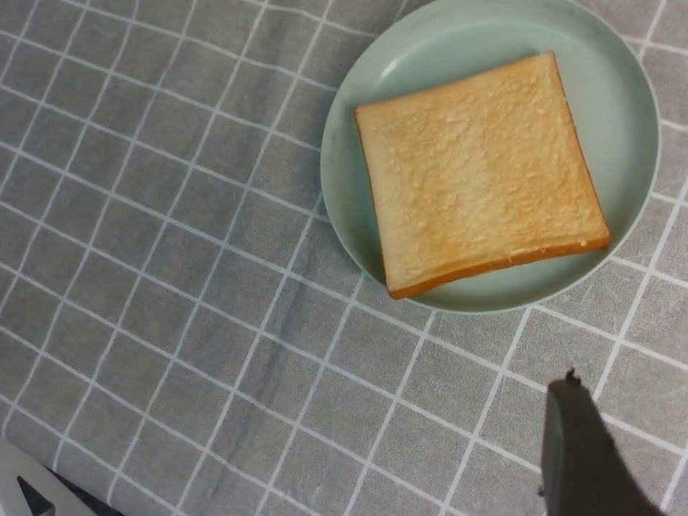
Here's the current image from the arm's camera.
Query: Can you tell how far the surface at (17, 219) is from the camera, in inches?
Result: 19
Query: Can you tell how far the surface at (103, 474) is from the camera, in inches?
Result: 17
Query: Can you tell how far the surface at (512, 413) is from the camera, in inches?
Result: 13
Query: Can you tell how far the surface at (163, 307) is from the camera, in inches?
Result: 17
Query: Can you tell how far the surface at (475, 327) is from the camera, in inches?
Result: 14
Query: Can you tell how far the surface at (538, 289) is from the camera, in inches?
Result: 13
